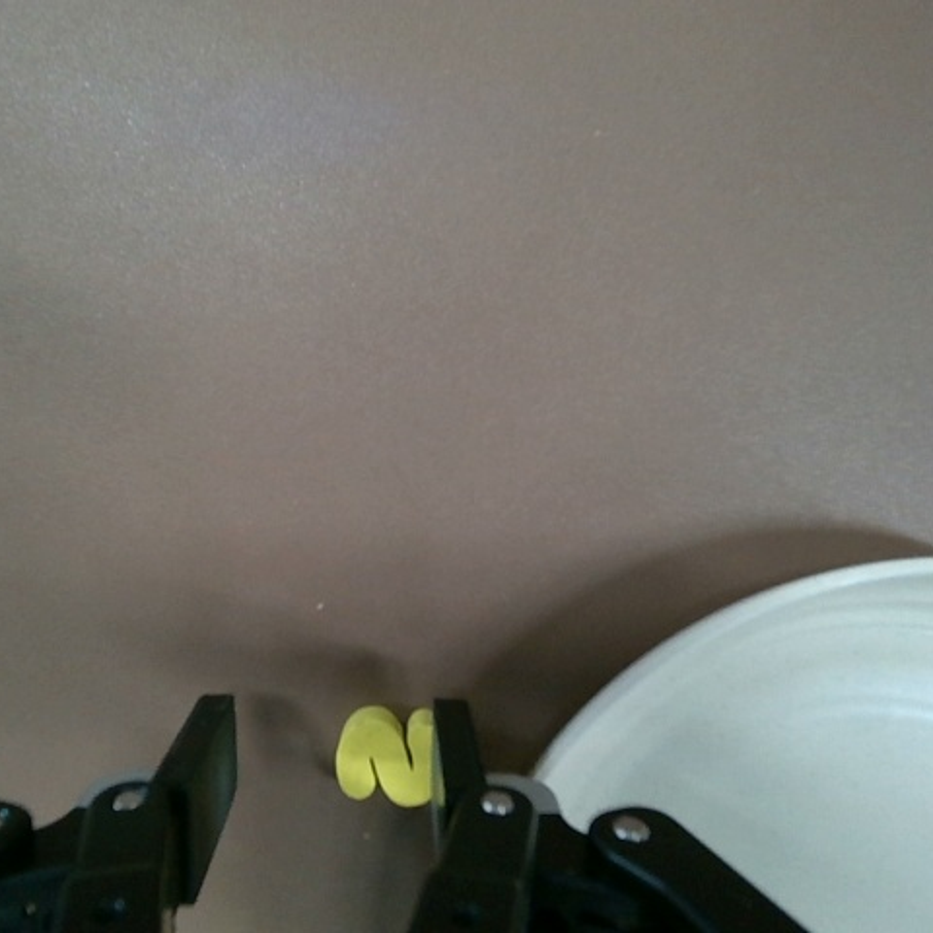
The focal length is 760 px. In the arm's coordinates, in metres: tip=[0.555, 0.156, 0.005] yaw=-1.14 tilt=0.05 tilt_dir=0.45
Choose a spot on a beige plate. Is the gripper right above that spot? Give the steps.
Beige plate: pixel (848, 720)
Going straight down, the gripper lands at: (338, 726)
Gap right in the picture ~ 0.117 m
Gap up in the picture ~ 0.000 m
Picture right, in the arm's axes = (cos(yaw), sin(yaw)) = (cos(-1.14), sin(-1.14)) = (0.418, -0.909)
Picture up, in the arm's axes = (-sin(yaw), cos(yaw)) = (0.909, 0.418)
Move = gap right * picture right + gap up * picture up = 0.117 * (0.418, -0.909) + 0.000 * (0.909, 0.418) = (0.049, -0.106) m
Goal = tip + move = (0.555, 0.156) + (0.049, -0.106) = (0.604, 0.050) m
Distance to move = sqrt(0.049**2 + (-0.106)**2) = 0.117 m
Lined up (within 0.02 m)? 0.117 >= 0.02, so no
